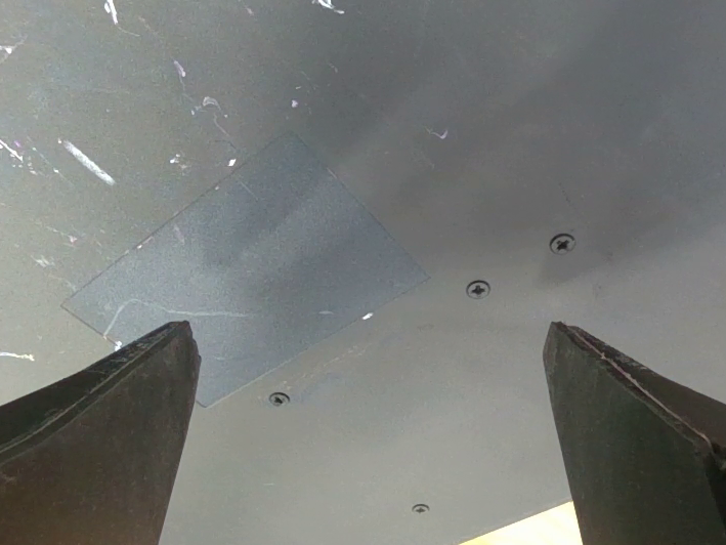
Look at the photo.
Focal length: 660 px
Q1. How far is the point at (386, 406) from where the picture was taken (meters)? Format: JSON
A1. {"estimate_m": 0.194}

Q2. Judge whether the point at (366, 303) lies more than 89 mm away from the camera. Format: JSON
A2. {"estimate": true}

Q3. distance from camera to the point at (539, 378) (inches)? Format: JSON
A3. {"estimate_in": 7.3}

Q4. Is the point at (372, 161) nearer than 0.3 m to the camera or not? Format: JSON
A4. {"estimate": true}

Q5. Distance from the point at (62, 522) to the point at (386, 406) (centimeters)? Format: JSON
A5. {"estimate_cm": 11.5}

